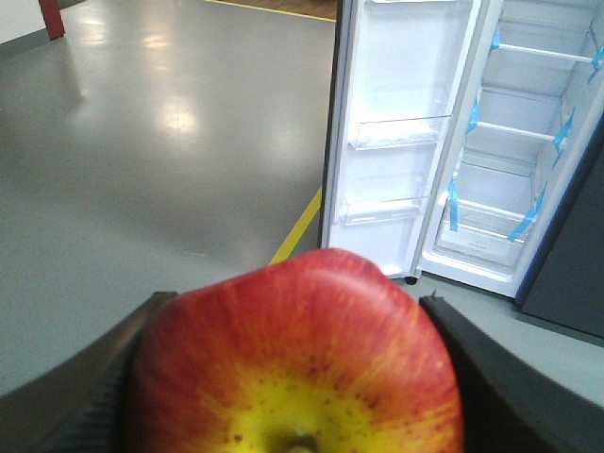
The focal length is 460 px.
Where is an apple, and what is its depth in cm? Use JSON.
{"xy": [305, 353], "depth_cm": 8.3}
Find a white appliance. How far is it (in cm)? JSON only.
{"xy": [466, 109], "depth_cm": 136.3}
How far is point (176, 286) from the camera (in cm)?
171.8
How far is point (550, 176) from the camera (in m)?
1.50
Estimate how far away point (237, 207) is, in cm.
210.1
